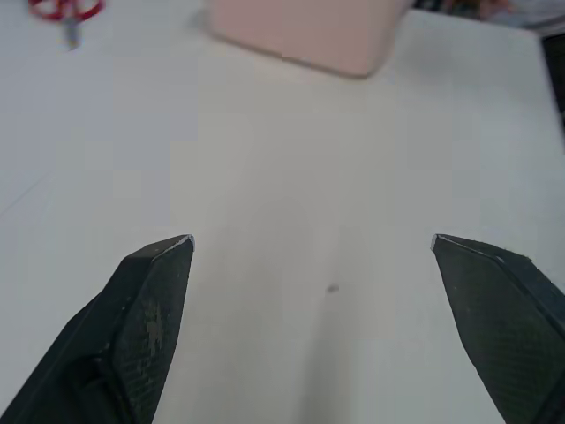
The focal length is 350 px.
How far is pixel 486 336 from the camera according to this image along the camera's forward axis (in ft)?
0.246

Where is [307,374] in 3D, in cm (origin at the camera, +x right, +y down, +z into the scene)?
(1.3, 8.6, 18.2)

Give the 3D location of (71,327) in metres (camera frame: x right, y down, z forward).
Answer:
(-0.037, 0.020, 0.060)

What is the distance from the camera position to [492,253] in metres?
0.076

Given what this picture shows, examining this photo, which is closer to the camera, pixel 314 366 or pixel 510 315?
pixel 510 315

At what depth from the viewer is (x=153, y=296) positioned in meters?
0.069

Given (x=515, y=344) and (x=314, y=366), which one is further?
(x=314, y=366)

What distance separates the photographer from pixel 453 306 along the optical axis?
9.0 cm

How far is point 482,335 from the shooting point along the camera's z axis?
77 millimetres

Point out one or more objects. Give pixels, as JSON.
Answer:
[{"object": "tub", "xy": [309, 30]}]

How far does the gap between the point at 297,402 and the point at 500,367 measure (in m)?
0.125

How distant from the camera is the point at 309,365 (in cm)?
18.5

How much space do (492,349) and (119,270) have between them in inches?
3.14

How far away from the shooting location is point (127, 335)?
0.194 feet

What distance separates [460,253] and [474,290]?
1.1 centimetres

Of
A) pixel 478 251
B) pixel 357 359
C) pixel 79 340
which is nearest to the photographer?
pixel 79 340

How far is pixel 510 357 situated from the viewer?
6.7cm

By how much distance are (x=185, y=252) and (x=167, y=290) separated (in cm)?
1.9
